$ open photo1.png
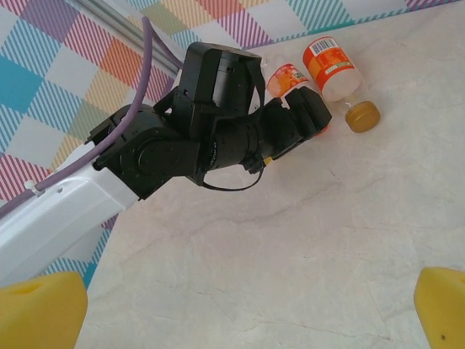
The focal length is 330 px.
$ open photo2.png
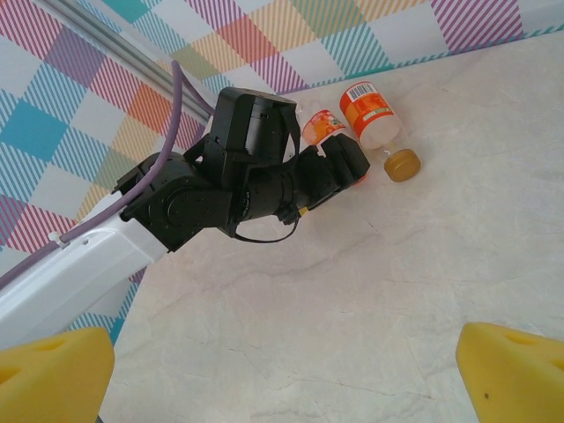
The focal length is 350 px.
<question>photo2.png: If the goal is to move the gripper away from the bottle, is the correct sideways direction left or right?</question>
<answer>Left</answer>
